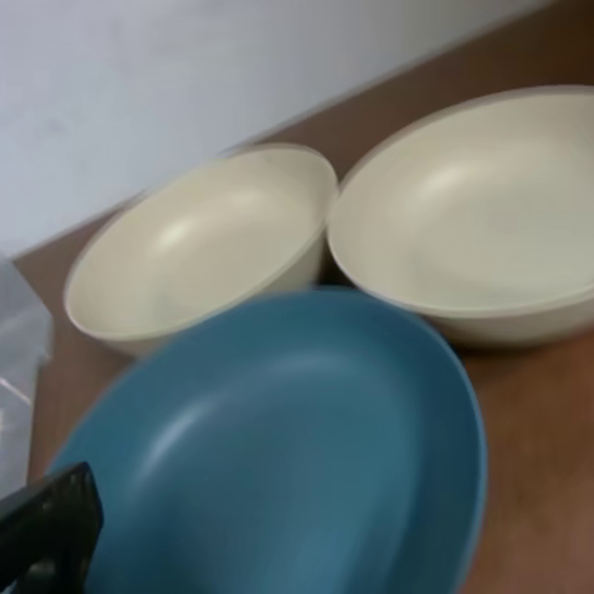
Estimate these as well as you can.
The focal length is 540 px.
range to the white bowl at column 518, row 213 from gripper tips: 28.9 centimetres
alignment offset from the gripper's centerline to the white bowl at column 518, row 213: 10.5 centimetres to the right; 2.5 centimetres down
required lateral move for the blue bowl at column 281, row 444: Left
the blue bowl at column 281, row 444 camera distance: 26.8 centimetres
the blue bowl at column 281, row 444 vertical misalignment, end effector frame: 10.8 centimetres down
